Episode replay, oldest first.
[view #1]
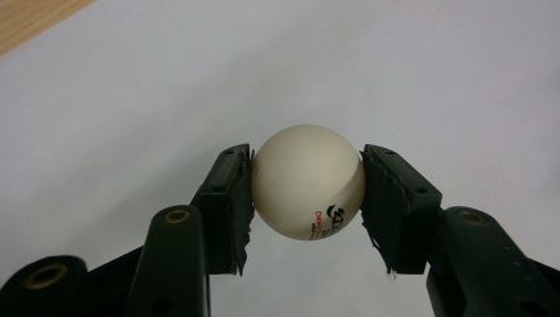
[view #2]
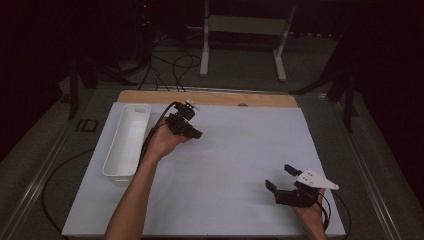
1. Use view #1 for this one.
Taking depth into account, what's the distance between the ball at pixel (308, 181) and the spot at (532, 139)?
24.6 cm
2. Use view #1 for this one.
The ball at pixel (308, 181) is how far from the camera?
8.5 cm
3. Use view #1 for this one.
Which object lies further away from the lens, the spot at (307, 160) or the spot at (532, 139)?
the spot at (532, 139)
